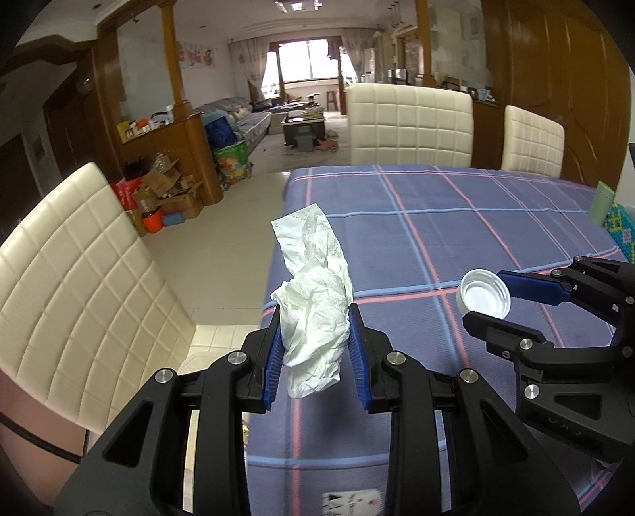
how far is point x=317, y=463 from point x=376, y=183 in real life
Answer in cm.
approximately 46.2 cm
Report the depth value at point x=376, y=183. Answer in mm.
approximately 466 mm
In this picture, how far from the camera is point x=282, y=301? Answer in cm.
approximately 11.0 cm
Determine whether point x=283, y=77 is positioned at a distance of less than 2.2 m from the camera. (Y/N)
N
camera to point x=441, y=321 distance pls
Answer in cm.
approximately 22.6 cm
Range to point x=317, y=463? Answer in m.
approximately 0.138 m
